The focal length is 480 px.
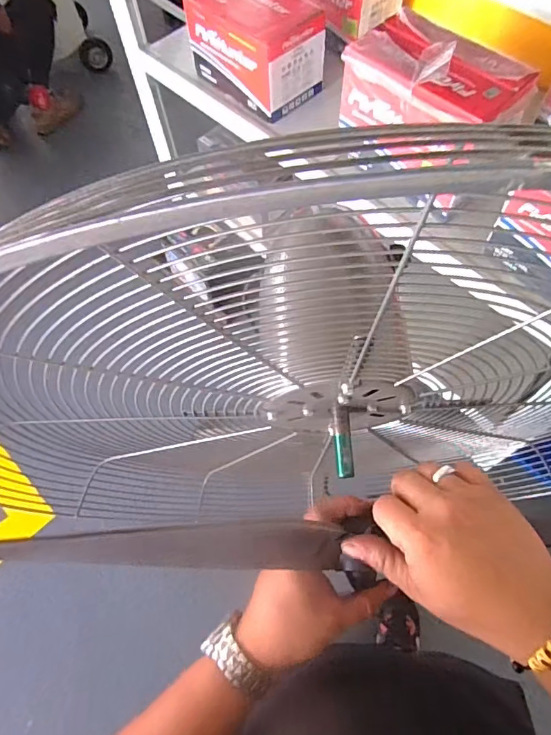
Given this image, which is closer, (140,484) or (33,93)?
(140,484)

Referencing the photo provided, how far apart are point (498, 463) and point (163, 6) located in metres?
1.348

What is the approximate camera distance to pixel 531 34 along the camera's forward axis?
1.083m

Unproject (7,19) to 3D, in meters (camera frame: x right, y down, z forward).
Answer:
(-0.998, -1.306, 1.816)

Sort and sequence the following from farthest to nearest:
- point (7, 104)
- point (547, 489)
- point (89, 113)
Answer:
point (89, 113) > point (7, 104) > point (547, 489)

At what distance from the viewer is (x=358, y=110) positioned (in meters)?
0.946

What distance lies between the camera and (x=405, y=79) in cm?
82.2

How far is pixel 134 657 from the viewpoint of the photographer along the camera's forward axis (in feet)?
4.259

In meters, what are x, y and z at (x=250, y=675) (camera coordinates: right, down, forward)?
(-0.017, 0.225, 0.350)

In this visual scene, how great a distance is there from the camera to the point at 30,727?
125.9 cm

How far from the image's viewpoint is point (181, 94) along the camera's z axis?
52.84 inches

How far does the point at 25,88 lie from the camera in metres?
1.991

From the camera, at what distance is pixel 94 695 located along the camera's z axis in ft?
4.198

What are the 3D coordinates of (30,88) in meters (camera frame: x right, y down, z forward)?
(-1.012, -1.154, 2.005)

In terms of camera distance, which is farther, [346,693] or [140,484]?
[140,484]

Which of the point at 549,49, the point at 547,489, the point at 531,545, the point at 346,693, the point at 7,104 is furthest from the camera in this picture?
the point at 7,104

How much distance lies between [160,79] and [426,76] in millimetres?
839

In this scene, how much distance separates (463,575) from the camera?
292 millimetres

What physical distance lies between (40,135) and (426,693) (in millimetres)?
2444

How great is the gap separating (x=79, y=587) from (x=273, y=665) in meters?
1.228

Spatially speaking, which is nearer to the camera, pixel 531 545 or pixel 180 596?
pixel 531 545

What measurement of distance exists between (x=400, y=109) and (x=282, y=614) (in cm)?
86.7

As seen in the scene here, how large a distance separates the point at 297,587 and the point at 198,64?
1.262 metres
